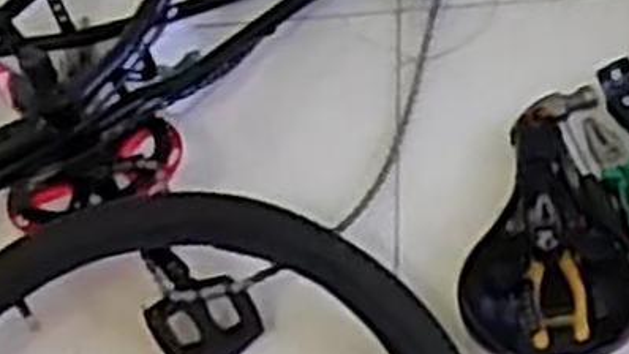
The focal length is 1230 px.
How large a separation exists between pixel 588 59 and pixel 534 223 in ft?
0.686

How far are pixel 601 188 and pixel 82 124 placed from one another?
0.473 meters

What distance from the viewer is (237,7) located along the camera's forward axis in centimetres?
135.9

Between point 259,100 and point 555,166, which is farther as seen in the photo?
point 259,100

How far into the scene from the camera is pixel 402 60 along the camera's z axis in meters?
1.237

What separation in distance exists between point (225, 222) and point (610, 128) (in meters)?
0.373

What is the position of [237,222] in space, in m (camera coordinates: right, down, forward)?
(-0.064, 0.038, 1.050)

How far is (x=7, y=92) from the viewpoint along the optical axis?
1.170 metres

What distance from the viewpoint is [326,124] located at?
1.220 meters

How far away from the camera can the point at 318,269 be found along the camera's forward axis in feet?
3.439

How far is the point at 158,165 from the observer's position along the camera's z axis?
43.76 inches

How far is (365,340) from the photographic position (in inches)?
42.47

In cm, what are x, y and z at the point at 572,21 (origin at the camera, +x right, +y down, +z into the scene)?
(26.2, -15.8, 122.1)

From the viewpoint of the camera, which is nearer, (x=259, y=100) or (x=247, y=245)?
(x=247, y=245)

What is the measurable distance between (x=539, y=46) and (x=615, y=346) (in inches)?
12.87

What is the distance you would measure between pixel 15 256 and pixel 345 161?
322mm

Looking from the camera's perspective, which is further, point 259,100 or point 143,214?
point 259,100

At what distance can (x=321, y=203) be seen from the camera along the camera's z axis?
46.05 inches

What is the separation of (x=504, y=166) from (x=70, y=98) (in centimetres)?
39.6

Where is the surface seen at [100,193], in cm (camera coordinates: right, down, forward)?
(-19.0, 1.4, 111.6)

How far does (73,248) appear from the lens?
3.437 feet
